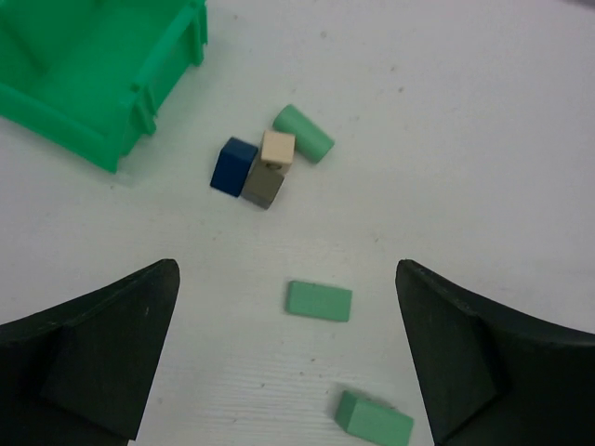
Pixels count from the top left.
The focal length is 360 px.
Measured end to end, the flat green block at (319, 300) is approximately 61 mm.
Measured point to point, the grey block at (264, 186) and the flat green block at (319, 300) are 115 mm apart.
The pale green cylinder at (305, 133) lies at roughly 345 mm from the camera.
The distance separating the bright green plastic bin at (85, 85) and the dark blue block at (232, 164) is roughly 157 mm.
